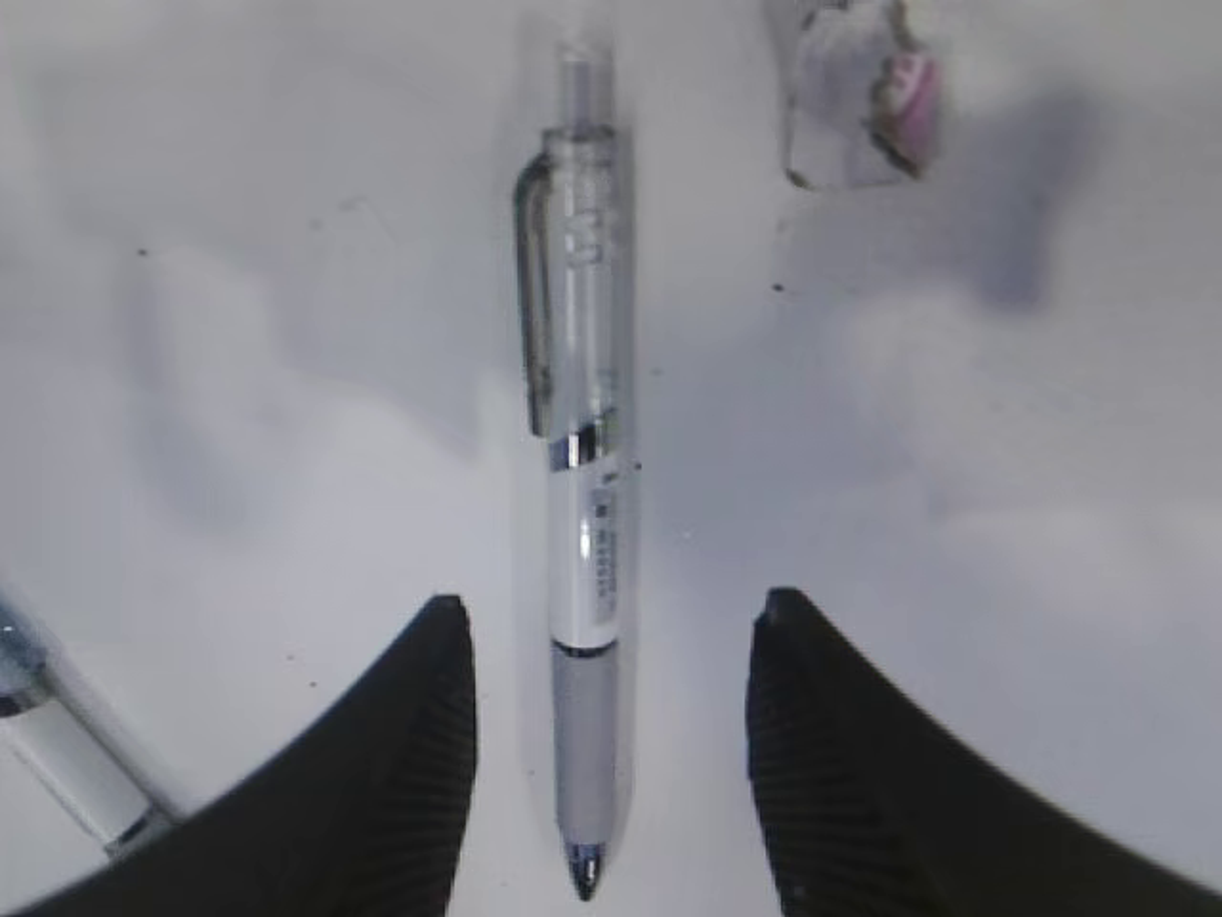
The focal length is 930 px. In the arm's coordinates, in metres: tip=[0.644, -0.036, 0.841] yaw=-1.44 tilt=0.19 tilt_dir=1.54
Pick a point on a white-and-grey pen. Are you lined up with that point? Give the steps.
White-and-grey pen: at (583, 480)
Where the gripper would land: (644, 484)
Error right in the image ≈ -0.009 m
Error up in the image ≈ 0.003 m
Image right, in the arm's axes = (cos(yaw), sin(yaw)) = (cos(-1.44), sin(-1.44)) = (0.130, -0.991)
Image up, in the arm's axes = (-sin(yaw), cos(yaw)) = (0.991, 0.130)
Move = error right · image right + error up · image up = -0.009 · (0.130, -0.991) + 0.003 · (0.991, 0.130) = (0.002, 0.009) m
Goal = tip + move = (0.644, -0.036) + (0.002, 0.009) = (0.646, -0.027) m
Distance to move = √(0.002² + 0.009²) = 0.009 m
Lined up (within 0.02 m)? 0.009 < 0.02, so yes
